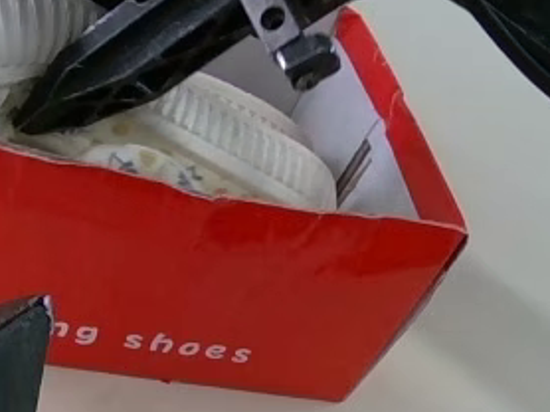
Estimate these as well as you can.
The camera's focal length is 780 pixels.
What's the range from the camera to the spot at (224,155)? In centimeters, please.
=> 23.2
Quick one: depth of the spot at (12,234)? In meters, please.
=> 0.176
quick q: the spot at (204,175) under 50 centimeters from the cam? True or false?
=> True
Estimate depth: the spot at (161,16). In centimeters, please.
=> 19.2
